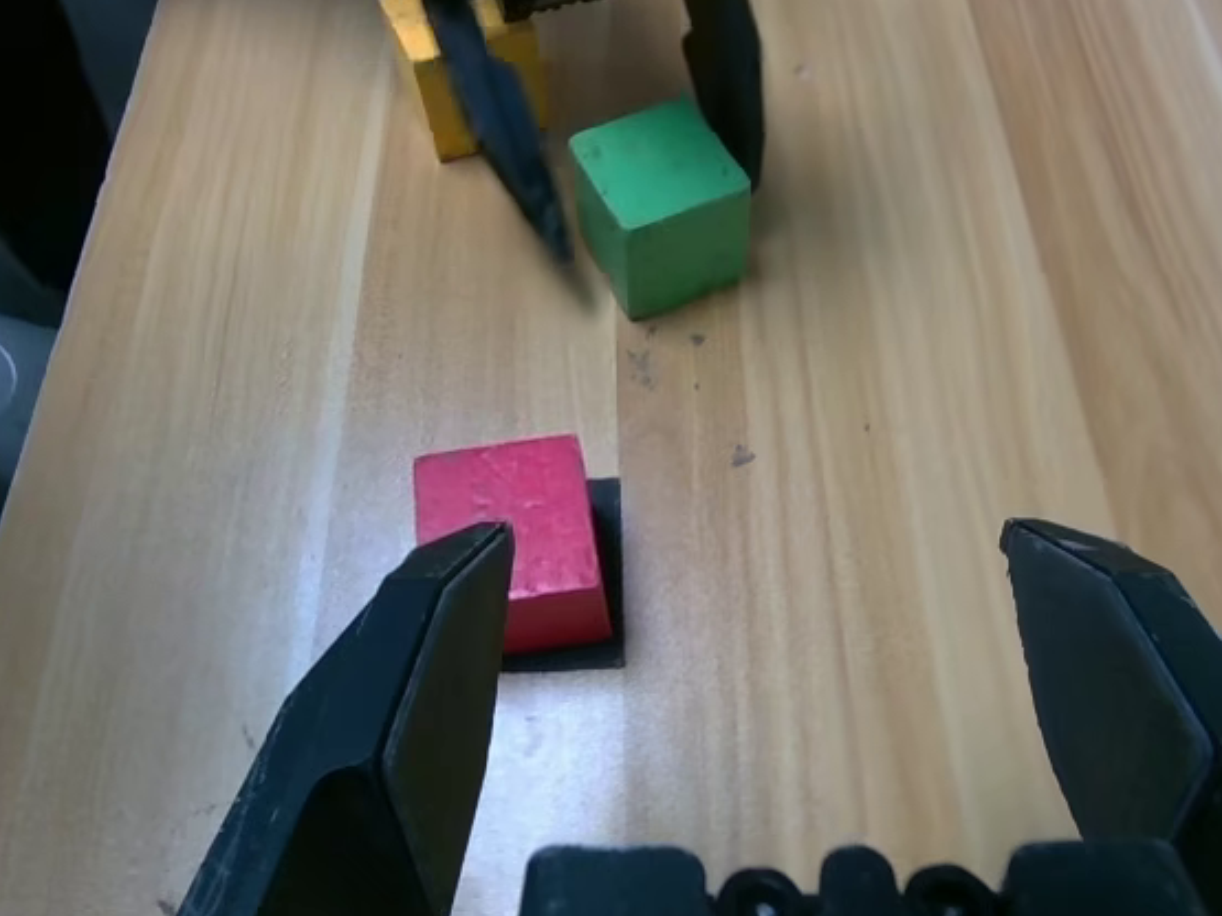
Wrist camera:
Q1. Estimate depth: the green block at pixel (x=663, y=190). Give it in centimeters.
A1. 24.0 centimeters.

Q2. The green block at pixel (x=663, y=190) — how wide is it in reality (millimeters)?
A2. 53 millimeters.

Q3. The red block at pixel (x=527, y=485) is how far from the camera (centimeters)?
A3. 19.9 centimeters.

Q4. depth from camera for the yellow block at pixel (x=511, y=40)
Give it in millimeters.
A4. 276 millimeters.

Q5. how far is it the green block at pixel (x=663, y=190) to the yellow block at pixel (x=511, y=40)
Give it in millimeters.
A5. 87 millimeters.

